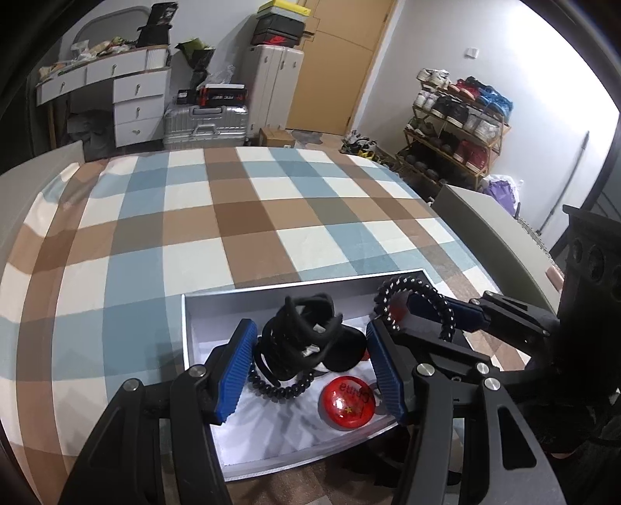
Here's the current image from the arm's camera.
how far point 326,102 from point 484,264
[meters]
2.139 metres
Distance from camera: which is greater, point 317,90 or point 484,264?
Point 317,90
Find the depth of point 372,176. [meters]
0.464 metres
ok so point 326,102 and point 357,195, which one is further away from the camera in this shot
Point 326,102
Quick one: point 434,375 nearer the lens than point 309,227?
Yep
